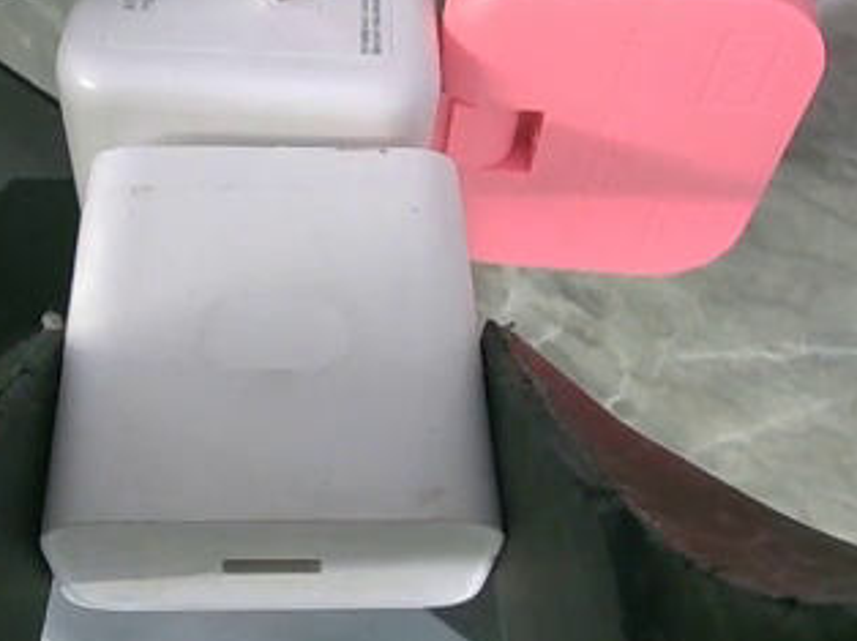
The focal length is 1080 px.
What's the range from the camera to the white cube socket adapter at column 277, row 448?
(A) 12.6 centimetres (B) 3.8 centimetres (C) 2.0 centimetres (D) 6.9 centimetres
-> A
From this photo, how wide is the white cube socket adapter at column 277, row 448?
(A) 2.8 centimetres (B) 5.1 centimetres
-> B
